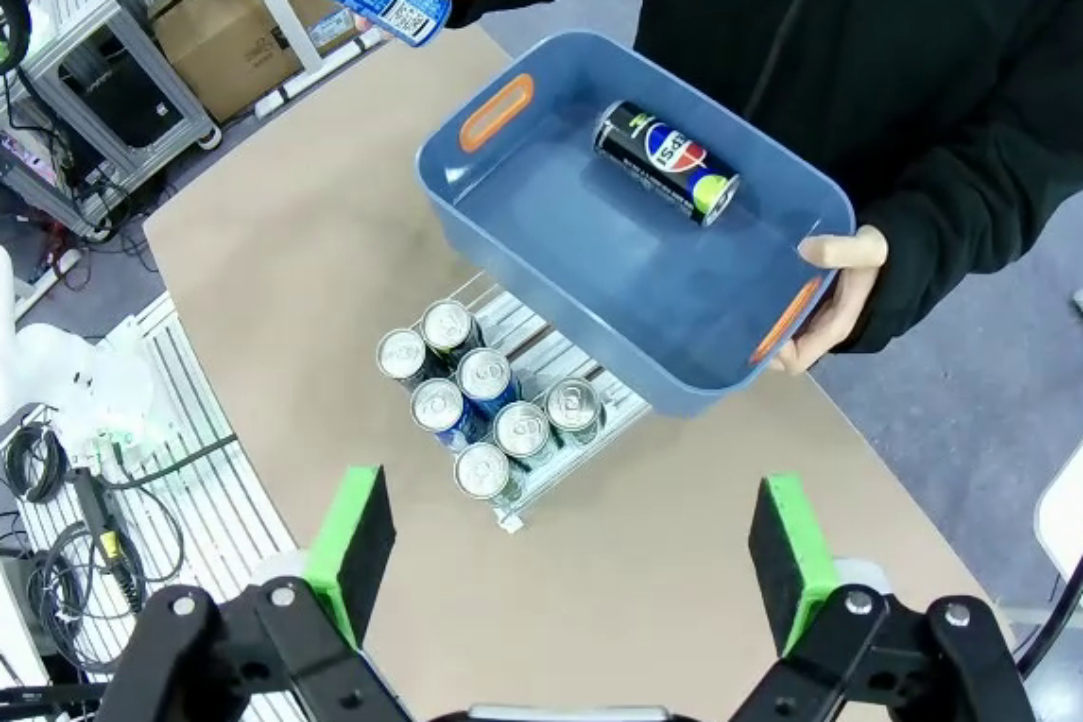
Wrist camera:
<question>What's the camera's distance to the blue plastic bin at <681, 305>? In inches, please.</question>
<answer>21.0in, roughly.</answer>
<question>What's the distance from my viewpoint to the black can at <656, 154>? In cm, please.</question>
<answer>Looks like 52.7cm.</answer>
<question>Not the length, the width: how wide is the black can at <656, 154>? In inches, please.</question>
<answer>I'd put it at 2.1in.</answer>
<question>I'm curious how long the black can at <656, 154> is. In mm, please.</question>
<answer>Around 123mm long.</answer>
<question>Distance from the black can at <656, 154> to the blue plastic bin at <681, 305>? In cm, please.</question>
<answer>Estimated: 12.2cm.</answer>
